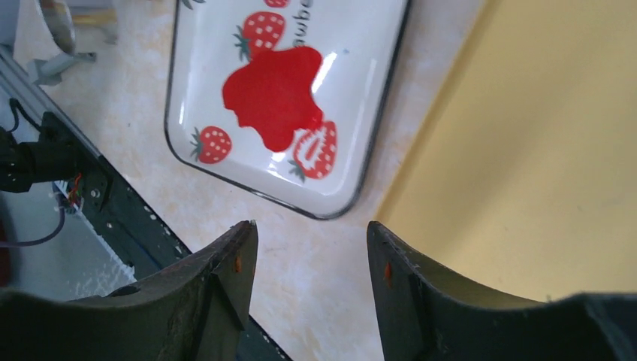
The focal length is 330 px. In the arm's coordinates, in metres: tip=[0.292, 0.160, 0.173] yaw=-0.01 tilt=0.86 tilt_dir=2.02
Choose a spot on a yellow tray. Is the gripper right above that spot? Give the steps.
Yellow tray: at (509, 202)
Going straight down, the gripper lands at: (393, 186)
Offset right in the picture ≈ 0.091 m
Offset up in the picture ≈ -0.006 m
Picture right, in the arm's axes = (cos(yaw), sin(yaw)) = (cos(-0.01), sin(-0.01)) = (1.000, -0.010)
Picture up, in the arm's axes = (-sin(yaw), cos(yaw)) = (0.010, 1.000)
Move = offset right × picture right + offset up × picture up = 0.091 × (1.000, -0.010) + (-0.006) × (0.010, 1.000) = (0.091, -0.007) m
Target = tip + move = (0.292, 0.160) + (0.091, -0.007) = (0.383, 0.153) m
Distance to move = √(0.091² + (-0.007)²) = 0.091 m
Lined up (within 0.02 m)? 0.091 ≥ 0.02, so no
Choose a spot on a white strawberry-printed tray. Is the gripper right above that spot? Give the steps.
White strawberry-printed tray: at (284, 62)
Going straight down, the gripper lands at: (393, 186)
Offset right in the picture ≈ -0.113 m
Offset up in the picture ≈ 0.118 m
Picture right, in the arm's axes = (cos(yaw), sin(yaw)) = (cos(-0.01), sin(-0.01)) = (1.000, -0.010)
Picture up, in the arm's axes = (-sin(yaw), cos(yaw)) = (0.010, 1.000)
Move = offset right × picture right + offset up × picture up = -0.113 × (1.000, -0.010) + 0.118 × (0.010, 1.000) = (-0.112, 0.119) m
Target = tip + move = (0.292, 0.160) + (-0.112, 0.119) = (0.180, 0.279) m
Distance to move = √((-0.112)² + 0.119²) = 0.163 m
Lined up (within 0.02 m)? 0.163 ≥ 0.02, so no
